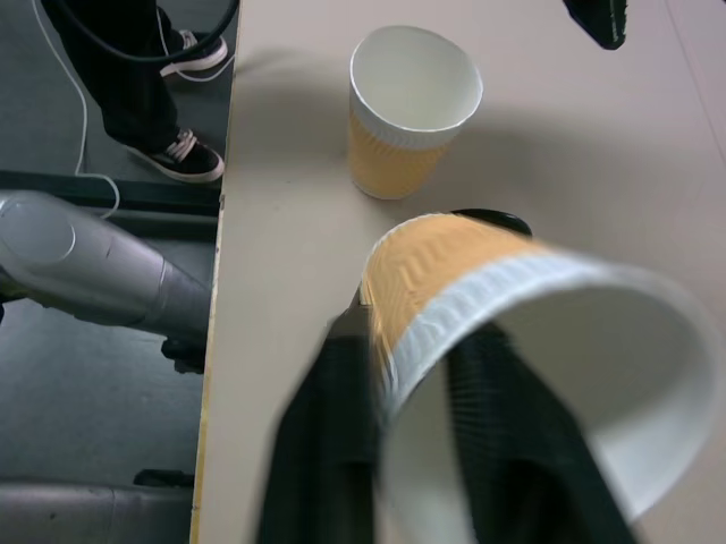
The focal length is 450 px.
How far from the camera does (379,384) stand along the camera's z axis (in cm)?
7.0

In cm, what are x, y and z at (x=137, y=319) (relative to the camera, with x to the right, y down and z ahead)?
(-23.7, 5.0, 48.1)

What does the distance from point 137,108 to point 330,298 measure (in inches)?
34.33

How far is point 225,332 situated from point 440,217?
18.5 centimetres

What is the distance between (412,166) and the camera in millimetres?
267

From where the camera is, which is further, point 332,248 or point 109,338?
point 109,338

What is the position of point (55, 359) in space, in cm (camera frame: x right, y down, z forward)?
(-64.6, 18.7, 94.7)

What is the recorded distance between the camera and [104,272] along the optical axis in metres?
0.428

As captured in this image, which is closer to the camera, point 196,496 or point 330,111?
point 196,496

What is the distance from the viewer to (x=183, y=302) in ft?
1.682

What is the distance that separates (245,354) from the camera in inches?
10.44

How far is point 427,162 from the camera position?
26.9 cm

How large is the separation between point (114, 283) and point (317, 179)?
258 mm

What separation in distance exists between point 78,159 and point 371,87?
44.02 inches

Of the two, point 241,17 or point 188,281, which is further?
point 188,281

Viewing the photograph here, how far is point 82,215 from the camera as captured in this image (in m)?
0.422

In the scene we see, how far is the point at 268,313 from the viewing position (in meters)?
0.275

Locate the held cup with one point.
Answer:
[532, 350]
